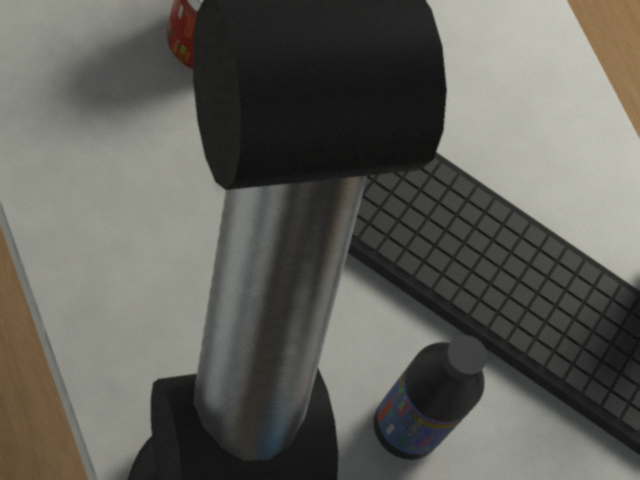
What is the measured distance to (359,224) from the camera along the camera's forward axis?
1.26m

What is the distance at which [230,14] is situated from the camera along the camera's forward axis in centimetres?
71.0

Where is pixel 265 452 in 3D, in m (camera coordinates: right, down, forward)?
(-0.035, 0.136, 0.948)

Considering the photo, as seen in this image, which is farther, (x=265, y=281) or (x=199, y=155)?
(x=199, y=155)

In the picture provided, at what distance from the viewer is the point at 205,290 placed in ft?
4.00

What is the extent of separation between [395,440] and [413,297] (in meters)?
0.14

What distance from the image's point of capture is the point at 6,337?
199.9 cm

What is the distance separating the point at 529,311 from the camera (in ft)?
4.14

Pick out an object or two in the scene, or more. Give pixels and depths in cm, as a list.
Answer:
- bottle [431, 397]: 109.1 cm

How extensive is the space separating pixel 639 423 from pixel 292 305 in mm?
503

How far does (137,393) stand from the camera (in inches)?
45.92

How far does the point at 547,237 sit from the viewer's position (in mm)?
1298

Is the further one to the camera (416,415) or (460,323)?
(460,323)

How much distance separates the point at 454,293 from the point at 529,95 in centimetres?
23.4

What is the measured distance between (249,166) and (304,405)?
0.27 meters

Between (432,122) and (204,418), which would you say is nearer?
(432,122)

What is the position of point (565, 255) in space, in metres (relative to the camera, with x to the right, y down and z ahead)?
(0.214, 0.014, 1.290)

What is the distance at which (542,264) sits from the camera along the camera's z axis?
1281 mm
